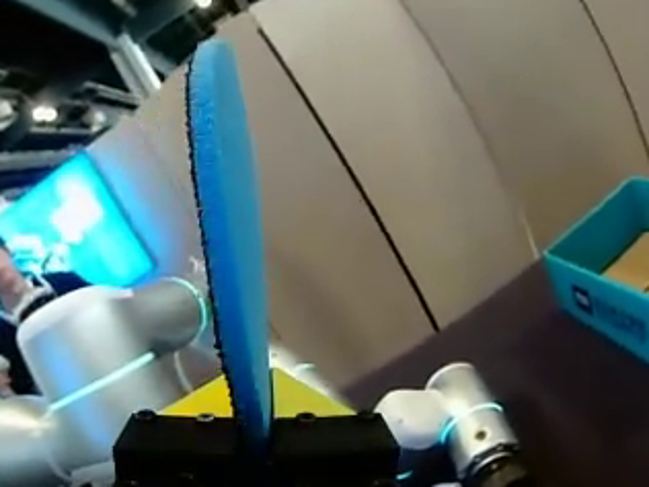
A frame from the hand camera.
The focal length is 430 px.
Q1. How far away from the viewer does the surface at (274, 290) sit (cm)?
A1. 204.2 centimeters

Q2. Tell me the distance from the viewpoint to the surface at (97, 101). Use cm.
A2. 591.6 centimeters

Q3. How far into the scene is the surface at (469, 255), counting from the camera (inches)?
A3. 74.8 inches

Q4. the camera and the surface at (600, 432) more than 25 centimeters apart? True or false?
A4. True

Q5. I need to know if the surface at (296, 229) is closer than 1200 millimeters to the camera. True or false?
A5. False

